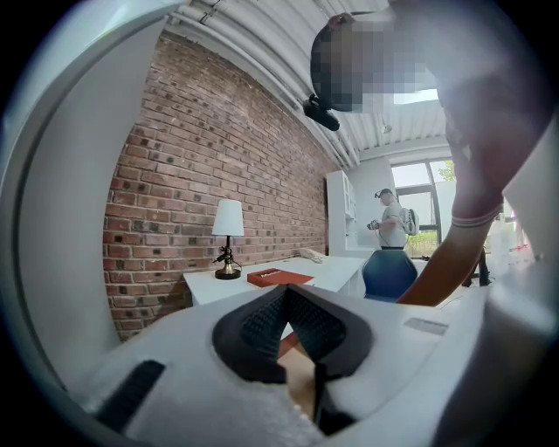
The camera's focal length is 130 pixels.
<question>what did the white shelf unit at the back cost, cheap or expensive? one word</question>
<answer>Unknown</answer>
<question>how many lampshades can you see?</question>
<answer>Just one</answer>
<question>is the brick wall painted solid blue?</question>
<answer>No, the bricks are reddish-brown.</answer>
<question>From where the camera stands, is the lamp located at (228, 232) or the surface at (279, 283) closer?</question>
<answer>the surface at (279, 283)</answer>
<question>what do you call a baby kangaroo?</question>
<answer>A joey</answer>
